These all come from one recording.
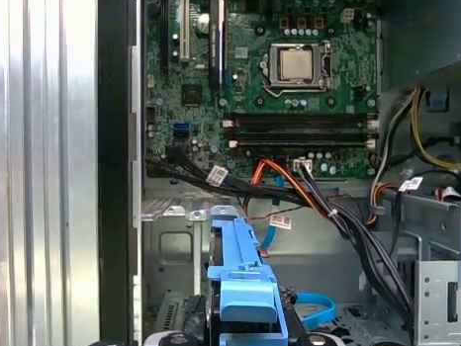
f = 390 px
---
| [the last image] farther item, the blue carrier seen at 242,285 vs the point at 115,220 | the point at 115,220 |
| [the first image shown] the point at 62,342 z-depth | 0.43 m |
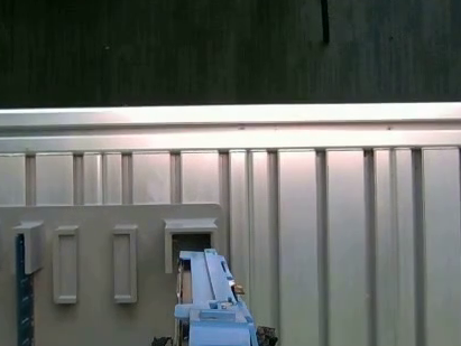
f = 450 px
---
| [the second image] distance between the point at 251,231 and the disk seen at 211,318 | 0.22 m |
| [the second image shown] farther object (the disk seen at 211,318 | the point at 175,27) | the point at 175,27 |
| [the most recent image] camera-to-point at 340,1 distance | 1.23 m |
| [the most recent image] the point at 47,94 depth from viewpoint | 1.14 m |
